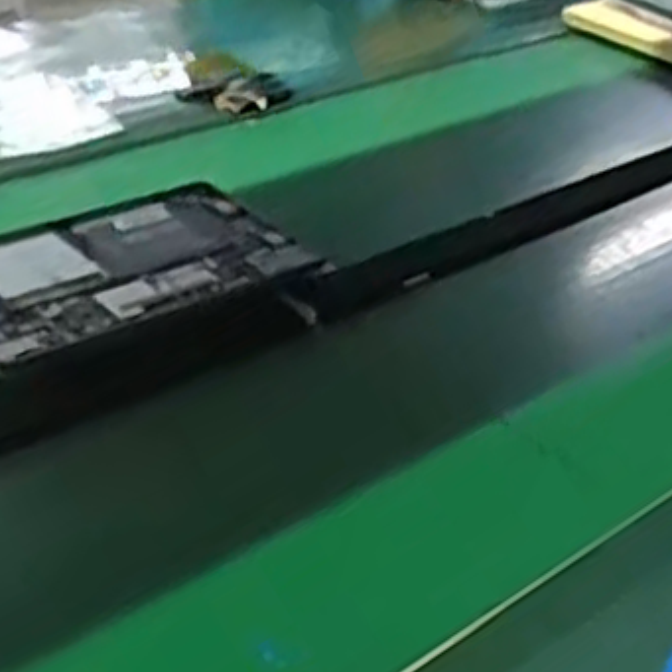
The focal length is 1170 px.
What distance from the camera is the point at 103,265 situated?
0.876 metres

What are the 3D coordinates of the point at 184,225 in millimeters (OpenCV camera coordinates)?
(-109, -79, 918)

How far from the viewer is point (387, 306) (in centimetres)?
87.7

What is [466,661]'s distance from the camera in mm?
570

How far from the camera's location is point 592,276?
94.3cm

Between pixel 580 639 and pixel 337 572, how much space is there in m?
0.149

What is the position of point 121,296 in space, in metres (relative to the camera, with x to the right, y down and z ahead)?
(-0.141, -0.023, 0.828)

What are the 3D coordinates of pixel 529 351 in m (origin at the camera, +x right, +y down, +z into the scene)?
(0.150, 0.012, 0.902)

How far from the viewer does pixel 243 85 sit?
1.157 metres

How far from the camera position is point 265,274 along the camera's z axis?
0.860 metres

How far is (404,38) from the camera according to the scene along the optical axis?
149.5 centimetres

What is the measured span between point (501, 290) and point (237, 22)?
853 millimetres

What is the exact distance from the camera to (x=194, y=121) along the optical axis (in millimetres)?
1124

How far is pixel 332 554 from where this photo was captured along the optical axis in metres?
0.666
